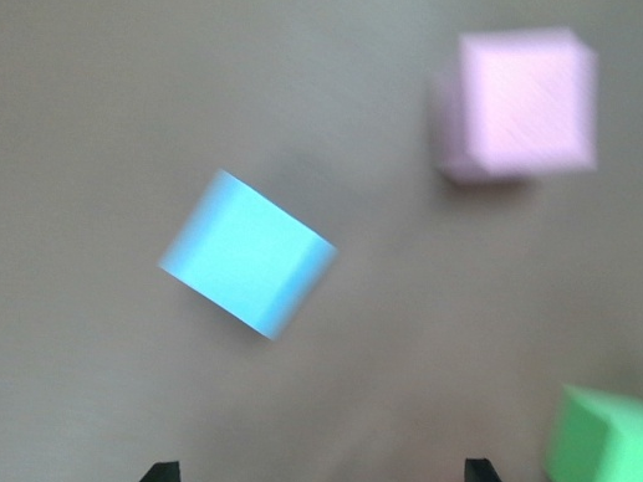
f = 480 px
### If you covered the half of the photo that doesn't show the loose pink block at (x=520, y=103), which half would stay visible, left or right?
right

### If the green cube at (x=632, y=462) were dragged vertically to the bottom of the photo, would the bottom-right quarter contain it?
yes

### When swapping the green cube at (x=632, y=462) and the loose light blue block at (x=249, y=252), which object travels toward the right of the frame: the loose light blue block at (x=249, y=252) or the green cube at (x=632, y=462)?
the loose light blue block

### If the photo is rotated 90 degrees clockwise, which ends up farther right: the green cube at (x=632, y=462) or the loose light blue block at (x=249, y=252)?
the loose light blue block

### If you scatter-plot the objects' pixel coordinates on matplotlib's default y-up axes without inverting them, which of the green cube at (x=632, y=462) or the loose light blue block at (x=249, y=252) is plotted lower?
the loose light blue block

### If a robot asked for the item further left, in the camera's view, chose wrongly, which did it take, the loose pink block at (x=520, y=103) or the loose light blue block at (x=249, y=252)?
the loose pink block

